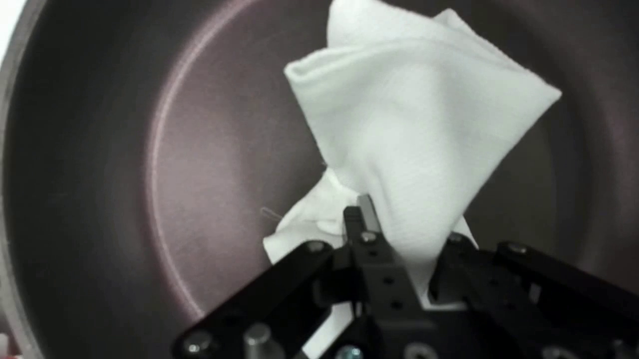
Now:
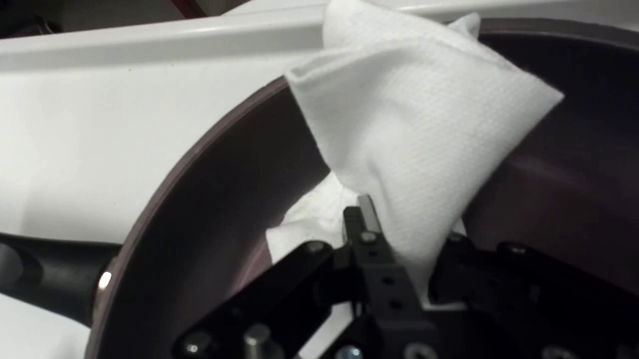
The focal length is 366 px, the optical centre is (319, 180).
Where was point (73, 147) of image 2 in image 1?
out of view
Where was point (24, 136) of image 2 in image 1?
out of view
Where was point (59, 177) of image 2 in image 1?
out of view
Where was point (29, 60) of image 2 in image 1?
out of view
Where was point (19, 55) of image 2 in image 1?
out of view
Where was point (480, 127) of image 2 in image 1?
moved
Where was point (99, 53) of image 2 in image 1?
out of view
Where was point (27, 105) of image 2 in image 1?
out of view
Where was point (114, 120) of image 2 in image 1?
out of view
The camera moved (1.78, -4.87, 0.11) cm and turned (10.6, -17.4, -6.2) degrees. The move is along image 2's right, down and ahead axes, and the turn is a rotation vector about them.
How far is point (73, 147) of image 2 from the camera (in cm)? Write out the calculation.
Match in image 1: out of view, so can't triangulate
Depth: about 27.9 cm
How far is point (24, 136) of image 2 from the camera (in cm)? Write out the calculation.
Match in image 1: out of view, so can't triangulate
Depth: about 29.9 cm
